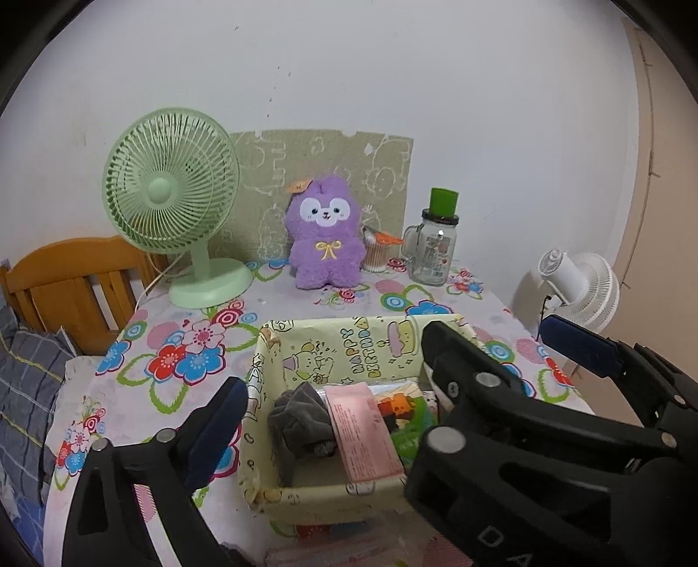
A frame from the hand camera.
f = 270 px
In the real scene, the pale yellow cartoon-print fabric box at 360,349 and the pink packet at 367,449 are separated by 10.2 cm, point to point.
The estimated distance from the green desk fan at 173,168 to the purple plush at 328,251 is 28.6 cm.
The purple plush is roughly 11.9 cm across.
